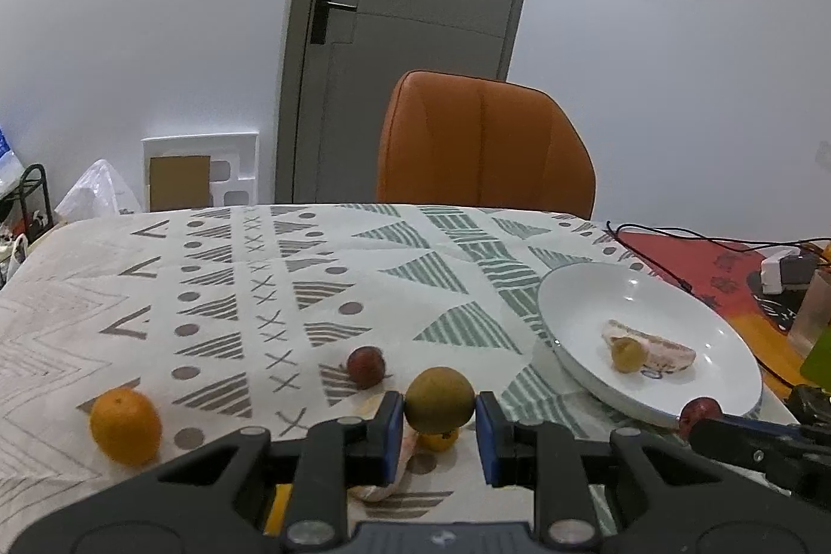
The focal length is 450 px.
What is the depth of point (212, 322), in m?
0.292
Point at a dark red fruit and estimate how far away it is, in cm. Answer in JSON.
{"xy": [366, 365], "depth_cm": 26.8}
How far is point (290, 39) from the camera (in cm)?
132.5
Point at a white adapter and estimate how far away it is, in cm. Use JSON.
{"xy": [775, 268], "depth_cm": 54.2}
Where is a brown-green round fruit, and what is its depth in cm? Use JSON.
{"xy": [437, 399], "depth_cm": 13.9}
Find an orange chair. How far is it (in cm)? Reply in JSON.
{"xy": [482, 145], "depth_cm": 82.7}
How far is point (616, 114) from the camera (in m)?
1.163
